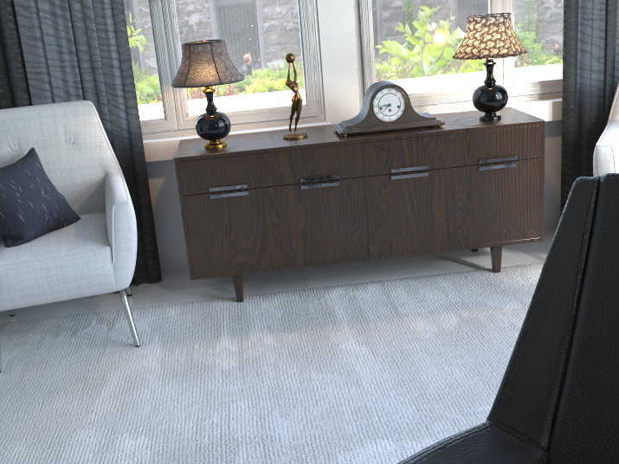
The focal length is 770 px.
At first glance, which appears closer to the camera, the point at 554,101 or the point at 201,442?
the point at 201,442

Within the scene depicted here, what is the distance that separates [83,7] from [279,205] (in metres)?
1.09

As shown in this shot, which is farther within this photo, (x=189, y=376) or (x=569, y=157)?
(x=569, y=157)

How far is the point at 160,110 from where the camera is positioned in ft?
10.7

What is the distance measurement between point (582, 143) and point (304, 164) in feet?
4.25

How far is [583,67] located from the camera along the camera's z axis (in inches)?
127

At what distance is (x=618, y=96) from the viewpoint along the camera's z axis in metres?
3.21

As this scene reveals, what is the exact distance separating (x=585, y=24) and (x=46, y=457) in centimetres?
261

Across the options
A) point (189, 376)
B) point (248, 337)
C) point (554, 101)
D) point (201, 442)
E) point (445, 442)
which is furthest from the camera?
point (554, 101)

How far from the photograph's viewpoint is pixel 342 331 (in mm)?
2705

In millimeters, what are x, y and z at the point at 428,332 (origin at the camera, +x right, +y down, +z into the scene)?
(406, 345, 2636)

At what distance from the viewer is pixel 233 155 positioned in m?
2.83

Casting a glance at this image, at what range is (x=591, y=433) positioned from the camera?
4.09ft

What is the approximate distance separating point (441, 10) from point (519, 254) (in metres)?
1.09

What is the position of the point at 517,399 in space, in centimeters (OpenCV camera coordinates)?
(35, 28, 130)

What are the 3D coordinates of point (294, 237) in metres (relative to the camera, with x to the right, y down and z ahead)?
(-0.06, 0.02, 2.94)

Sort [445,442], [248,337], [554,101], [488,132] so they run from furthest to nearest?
[554,101] > [488,132] > [248,337] > [445,442]

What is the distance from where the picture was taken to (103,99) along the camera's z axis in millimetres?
3091

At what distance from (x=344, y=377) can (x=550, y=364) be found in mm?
1154

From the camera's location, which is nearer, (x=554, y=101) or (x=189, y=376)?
(x=189, y=376)

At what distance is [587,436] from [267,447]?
3.25ft

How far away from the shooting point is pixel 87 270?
2585 millimetres

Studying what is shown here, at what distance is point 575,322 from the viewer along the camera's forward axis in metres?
1.27
